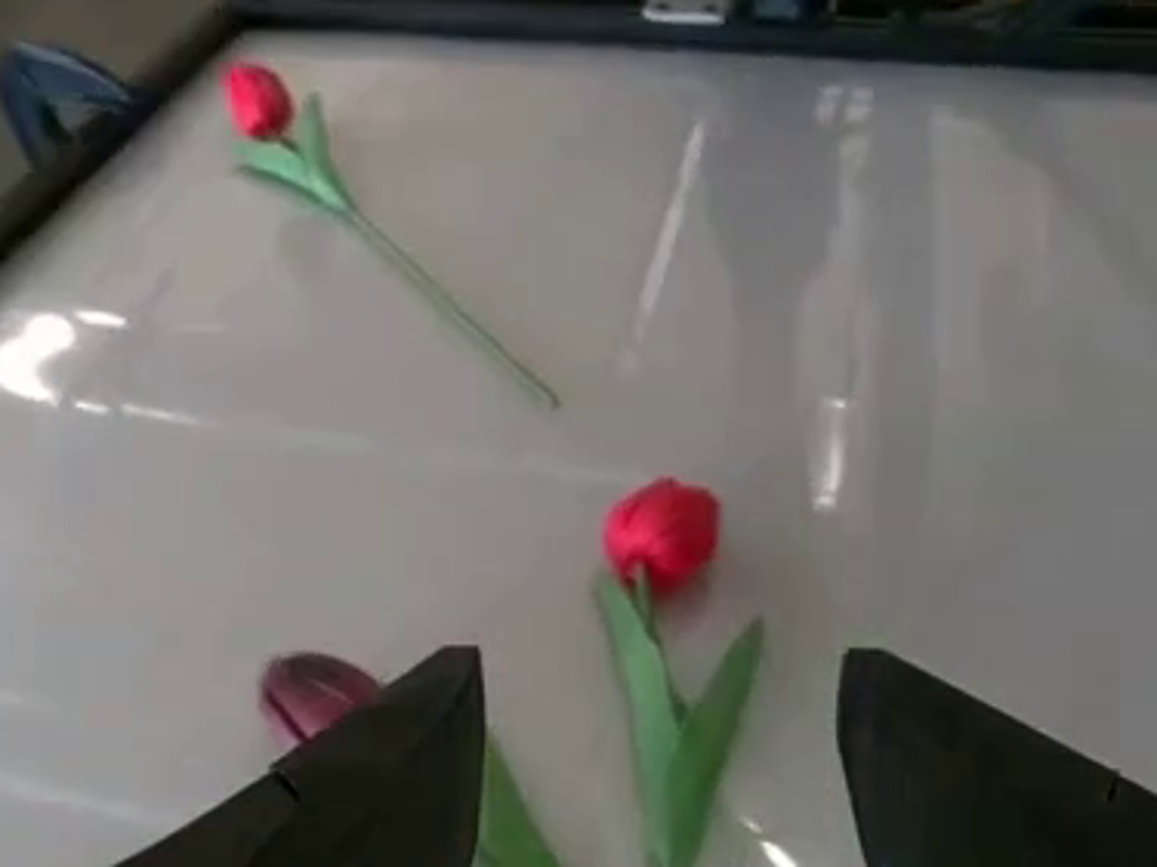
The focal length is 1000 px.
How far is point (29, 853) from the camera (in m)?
0.301
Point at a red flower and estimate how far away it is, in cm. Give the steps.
Position in the image: (661, 535)
Edges: (620, 577), (708, 490)
Apparent size = sqrt((708 - 620)^2 + (577 - 490)^2) = 124 px
Real size ≈ 4.3 cm
Depth = focal length * real size / apparent size = 1000 * 4.3 / 124 = 34.7 cm
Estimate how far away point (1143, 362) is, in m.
0.415
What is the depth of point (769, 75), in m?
0.596
